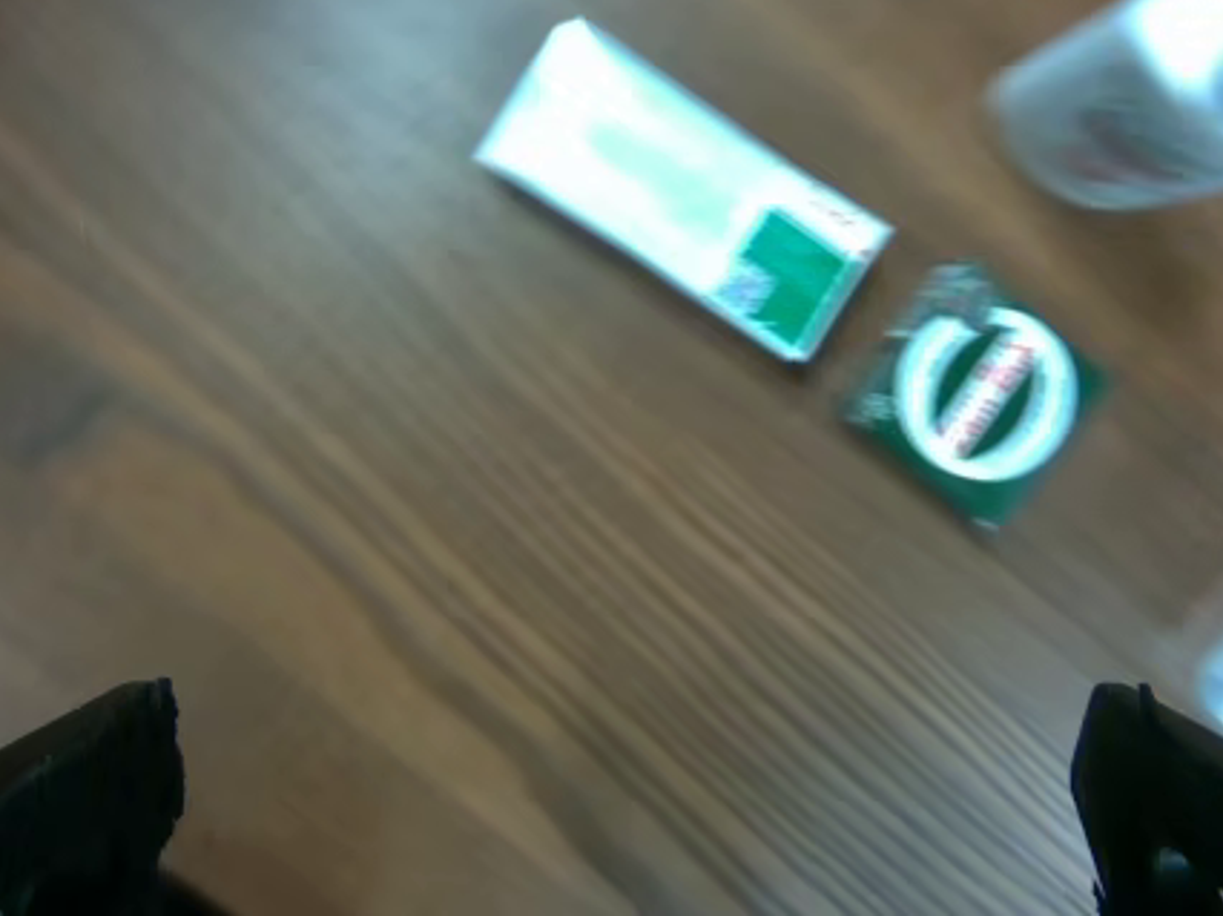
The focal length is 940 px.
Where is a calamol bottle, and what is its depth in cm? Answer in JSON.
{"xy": [1201, 96], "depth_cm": 22.5}
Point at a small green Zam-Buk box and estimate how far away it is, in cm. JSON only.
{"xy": [971, 400], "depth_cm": 29.8}
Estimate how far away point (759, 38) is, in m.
0.314
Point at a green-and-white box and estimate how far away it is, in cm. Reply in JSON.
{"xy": [610, 142], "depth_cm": 28.8}
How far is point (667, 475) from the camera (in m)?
0.322
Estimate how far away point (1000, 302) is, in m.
0.298
